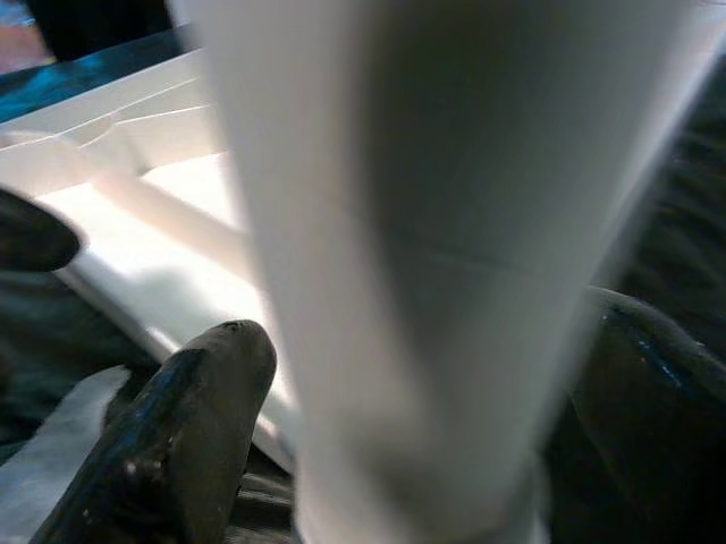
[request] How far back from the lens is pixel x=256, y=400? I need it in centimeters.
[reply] 9.6 cm
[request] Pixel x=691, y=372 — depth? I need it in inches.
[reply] 2.7 in
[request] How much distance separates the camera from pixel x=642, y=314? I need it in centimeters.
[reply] 8.2 cm
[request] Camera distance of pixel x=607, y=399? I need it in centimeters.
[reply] 7.7 cm
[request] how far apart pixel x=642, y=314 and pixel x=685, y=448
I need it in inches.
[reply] 1.0 in
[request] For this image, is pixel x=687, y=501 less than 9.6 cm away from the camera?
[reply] Yes
